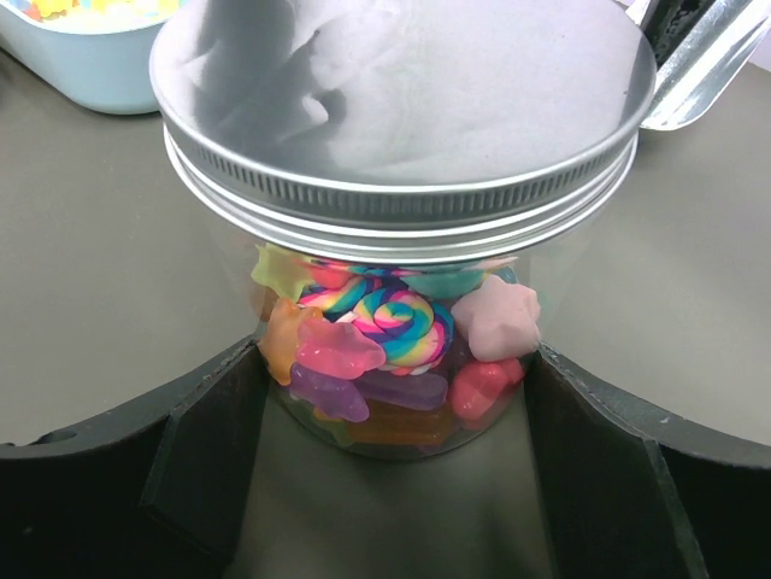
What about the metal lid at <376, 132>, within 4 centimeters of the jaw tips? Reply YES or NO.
NO

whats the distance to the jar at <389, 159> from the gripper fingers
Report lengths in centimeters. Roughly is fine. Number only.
9

